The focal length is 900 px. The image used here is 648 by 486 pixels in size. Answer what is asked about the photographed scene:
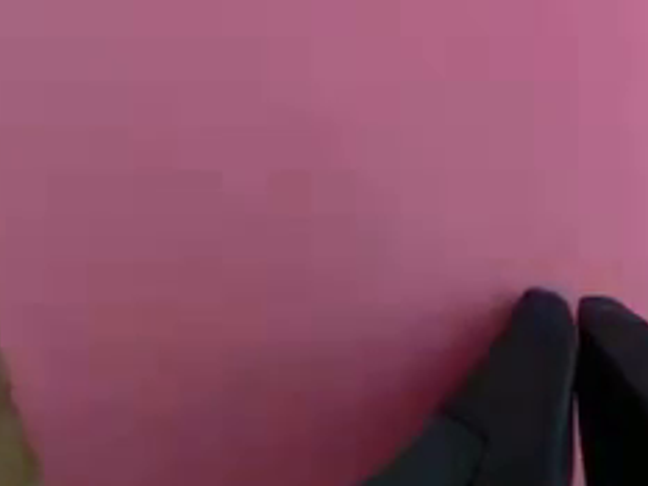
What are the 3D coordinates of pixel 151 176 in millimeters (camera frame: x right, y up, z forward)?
(-18, 7, 104)

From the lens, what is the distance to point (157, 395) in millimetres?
104

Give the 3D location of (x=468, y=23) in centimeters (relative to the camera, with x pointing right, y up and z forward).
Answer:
(1.8, 2.8, 11.1)

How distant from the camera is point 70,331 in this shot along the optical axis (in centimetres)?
10.2

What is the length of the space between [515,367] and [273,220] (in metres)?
0.04

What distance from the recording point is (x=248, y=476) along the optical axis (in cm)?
10.5

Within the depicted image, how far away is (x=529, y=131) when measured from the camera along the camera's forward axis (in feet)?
0.37

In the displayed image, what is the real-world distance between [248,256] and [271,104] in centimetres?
1.8

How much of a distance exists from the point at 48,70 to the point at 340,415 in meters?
0.05

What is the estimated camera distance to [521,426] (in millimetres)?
69

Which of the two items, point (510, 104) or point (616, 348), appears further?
point (510, 104)

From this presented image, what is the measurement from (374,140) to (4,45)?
4.1cm

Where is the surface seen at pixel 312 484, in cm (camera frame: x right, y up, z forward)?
(-0.1, -2.7, 10.6)

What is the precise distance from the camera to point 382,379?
0.11 m

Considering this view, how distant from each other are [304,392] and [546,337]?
31mm

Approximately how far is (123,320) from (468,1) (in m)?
0.06

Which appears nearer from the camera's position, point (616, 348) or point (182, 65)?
point (616, 348)

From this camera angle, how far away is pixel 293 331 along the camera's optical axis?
10.6 centimetres

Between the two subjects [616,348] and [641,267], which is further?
[641,267]

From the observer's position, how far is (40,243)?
0.10 m

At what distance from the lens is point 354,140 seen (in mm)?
108
